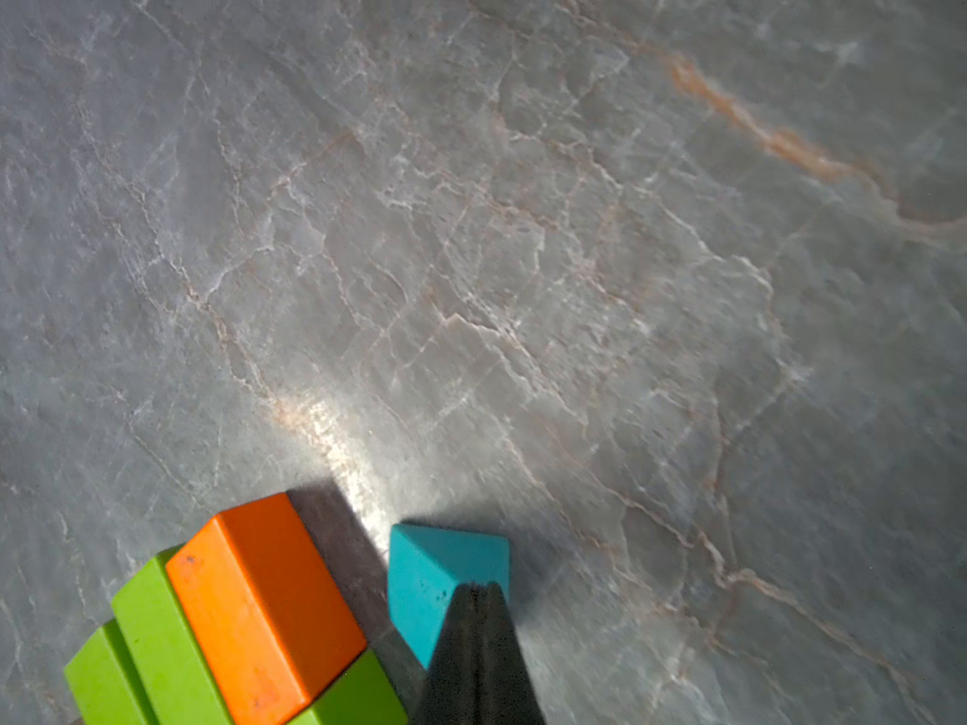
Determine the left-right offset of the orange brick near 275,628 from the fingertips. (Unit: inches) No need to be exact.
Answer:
2 to the left
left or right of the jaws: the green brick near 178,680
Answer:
left
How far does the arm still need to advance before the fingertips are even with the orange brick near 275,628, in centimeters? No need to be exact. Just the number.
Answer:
2
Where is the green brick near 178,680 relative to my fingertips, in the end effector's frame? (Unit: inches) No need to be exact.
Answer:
4 to the left / 2 down / 1 forward
